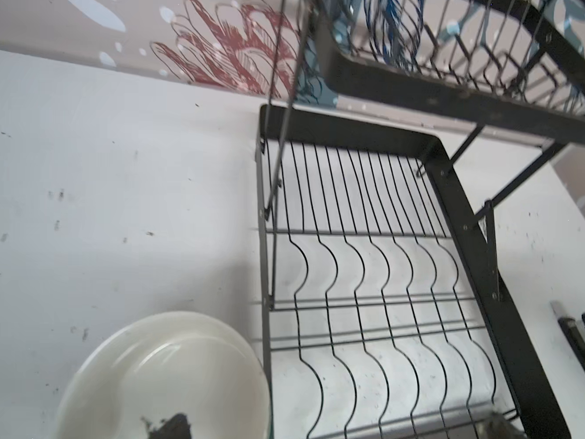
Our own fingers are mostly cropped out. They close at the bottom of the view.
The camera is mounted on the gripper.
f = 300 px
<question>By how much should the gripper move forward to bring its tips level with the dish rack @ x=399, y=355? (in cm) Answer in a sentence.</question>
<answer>Counting only the direction the gripper points, the dish rack @ x=399, y=355 is ahead of the jaw tips by 19.6 cm.</answer>
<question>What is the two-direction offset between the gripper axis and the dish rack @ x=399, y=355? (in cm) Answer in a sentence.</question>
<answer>The sideways and vertical offset from the gripper's axis to the dish rack @ x=399, y=355 is 7.8 cm right and 16.1 cm down.</answer>
